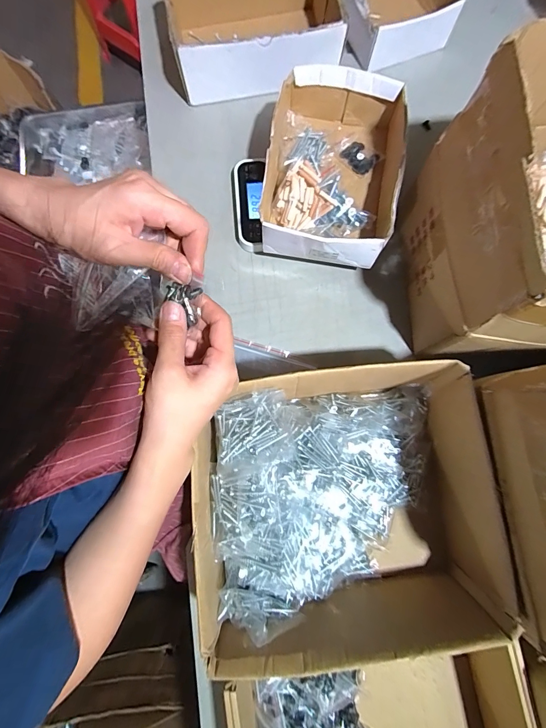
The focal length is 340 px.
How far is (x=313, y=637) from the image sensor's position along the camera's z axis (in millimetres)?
347

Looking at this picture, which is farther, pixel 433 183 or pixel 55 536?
pixel 433 183

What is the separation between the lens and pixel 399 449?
17.20 inches

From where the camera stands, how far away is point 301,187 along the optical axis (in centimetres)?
45.9

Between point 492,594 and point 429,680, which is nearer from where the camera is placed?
point 492,594

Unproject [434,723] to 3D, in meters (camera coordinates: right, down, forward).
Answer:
(0.196, 0.437, 0.412)

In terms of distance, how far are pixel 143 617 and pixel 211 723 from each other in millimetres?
726

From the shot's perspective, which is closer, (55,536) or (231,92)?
(55,536)

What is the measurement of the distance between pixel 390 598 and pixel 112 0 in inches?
88.49

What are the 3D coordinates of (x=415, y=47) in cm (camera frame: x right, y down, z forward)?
(23.6, -52.5, 56.2)

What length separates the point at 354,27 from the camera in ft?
1.80

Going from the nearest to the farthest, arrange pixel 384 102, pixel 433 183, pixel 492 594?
pixel 492 594 < pixel 433 183 < pixel 384 102

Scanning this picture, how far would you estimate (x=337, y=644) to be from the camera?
335 millimetres

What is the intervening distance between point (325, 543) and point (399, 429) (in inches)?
6.46

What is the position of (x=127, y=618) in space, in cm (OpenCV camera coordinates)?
(-42.7, 74.8, 99.4)

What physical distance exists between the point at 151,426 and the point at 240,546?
18.4 cm

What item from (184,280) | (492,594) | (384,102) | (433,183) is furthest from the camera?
(384,102)

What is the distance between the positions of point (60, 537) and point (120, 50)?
202.2cm

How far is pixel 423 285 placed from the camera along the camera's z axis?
44.9cm

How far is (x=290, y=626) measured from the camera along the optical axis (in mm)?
360

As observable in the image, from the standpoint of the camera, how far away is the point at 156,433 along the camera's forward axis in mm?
266

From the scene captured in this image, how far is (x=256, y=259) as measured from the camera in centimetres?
51.7

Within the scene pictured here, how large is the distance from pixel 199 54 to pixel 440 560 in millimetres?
766
